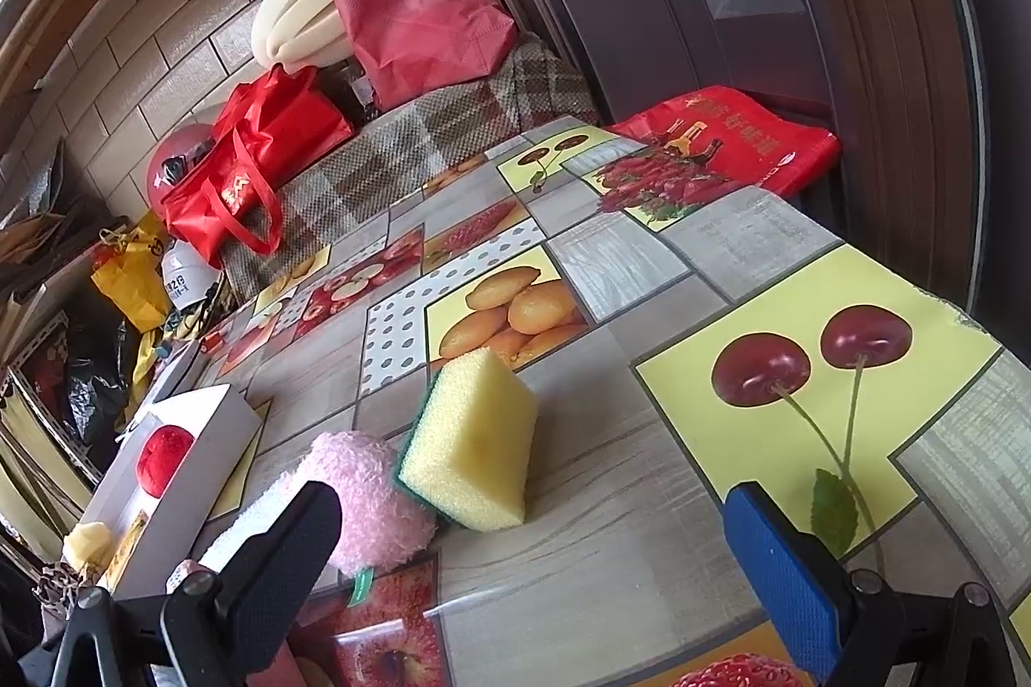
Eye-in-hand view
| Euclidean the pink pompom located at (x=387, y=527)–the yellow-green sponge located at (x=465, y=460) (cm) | 4.2 |
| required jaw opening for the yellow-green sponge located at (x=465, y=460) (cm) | 4.3 |
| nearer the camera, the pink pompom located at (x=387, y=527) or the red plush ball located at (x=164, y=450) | pink pompom |
